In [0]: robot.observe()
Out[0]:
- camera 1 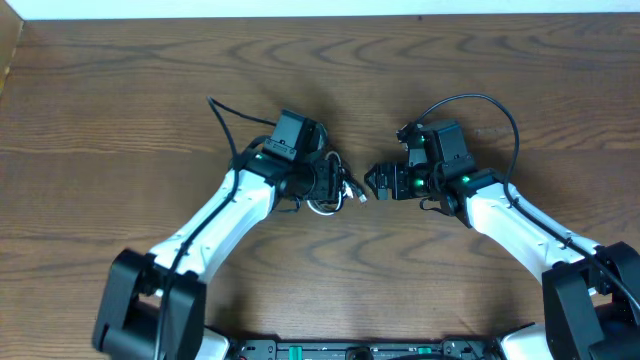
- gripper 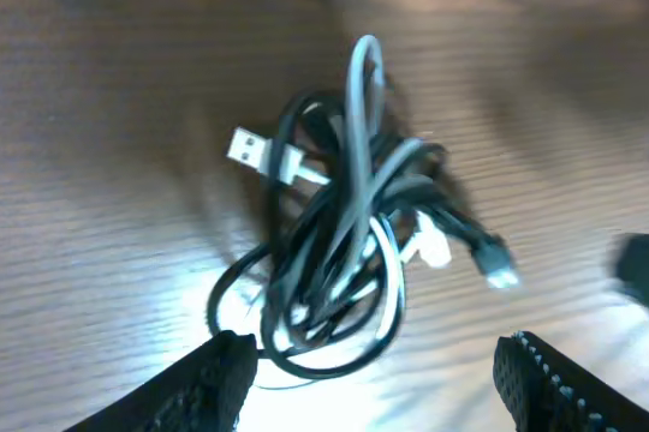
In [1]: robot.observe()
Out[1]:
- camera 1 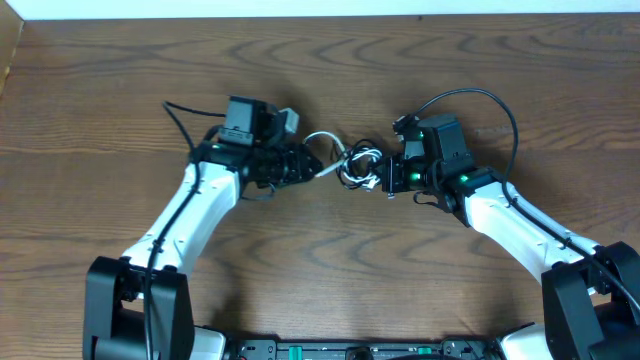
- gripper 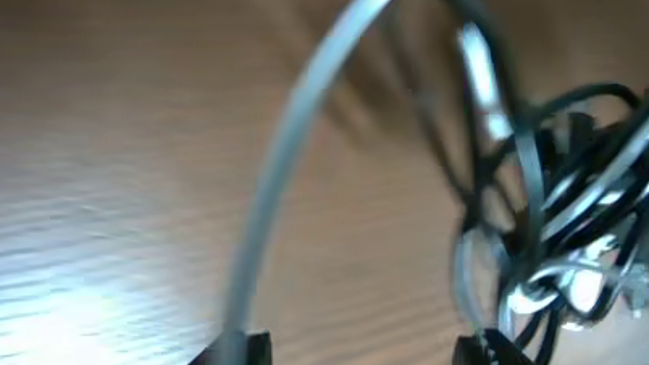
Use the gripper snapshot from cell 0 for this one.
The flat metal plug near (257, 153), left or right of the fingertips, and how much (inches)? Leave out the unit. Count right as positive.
-1.8

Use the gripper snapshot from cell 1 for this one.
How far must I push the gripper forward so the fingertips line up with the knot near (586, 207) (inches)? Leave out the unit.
2.7

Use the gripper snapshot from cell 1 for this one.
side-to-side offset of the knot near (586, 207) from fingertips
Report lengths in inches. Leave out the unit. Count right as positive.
+2.7

